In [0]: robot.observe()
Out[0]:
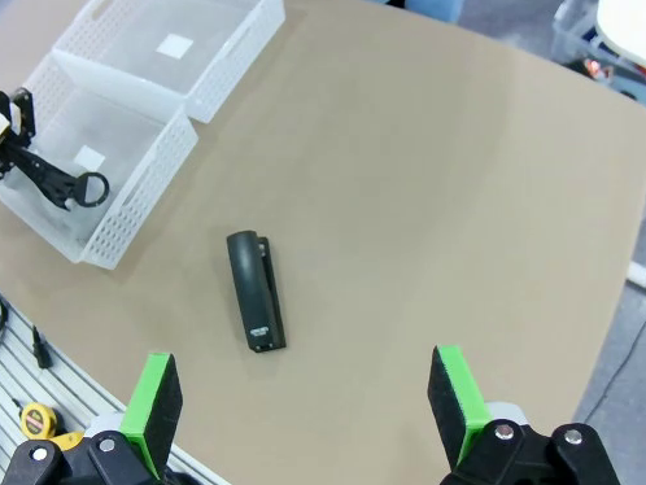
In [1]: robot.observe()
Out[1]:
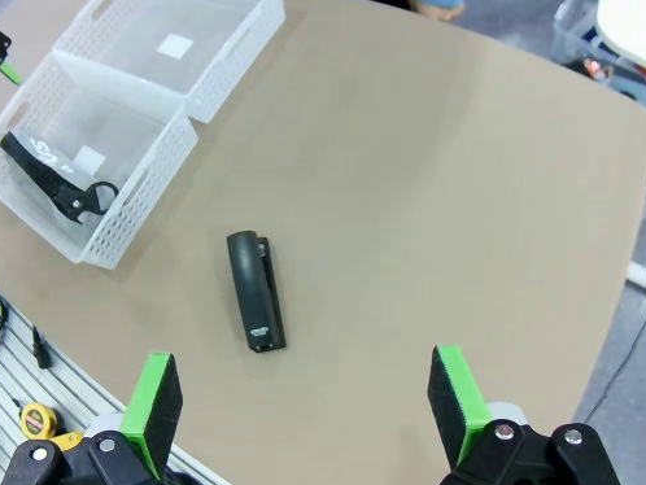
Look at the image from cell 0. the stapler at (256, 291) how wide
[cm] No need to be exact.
4 centimeters.
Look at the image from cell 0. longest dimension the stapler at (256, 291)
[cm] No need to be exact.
12 centimeters.
